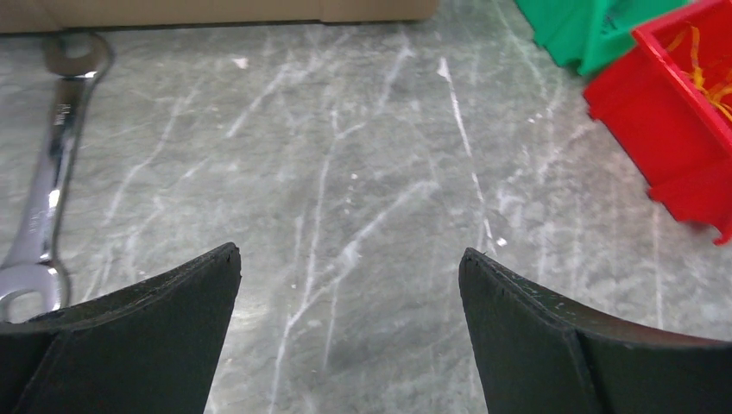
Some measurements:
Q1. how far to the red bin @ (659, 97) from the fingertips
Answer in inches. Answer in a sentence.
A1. The Euclidean distance from the gripper fingertips to the red bin @ (659, 97) is 11.8 in.

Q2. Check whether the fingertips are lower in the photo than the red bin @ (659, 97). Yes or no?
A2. Yes.

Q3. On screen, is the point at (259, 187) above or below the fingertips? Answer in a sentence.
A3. The point at (259, 187) appears above the fingertips in the 2D image.

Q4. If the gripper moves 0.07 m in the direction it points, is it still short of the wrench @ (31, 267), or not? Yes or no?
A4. No

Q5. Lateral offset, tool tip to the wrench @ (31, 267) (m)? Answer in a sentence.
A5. Measured left/right from the fingertips, the wrench @ (31, 267) sits 0.207 m left.

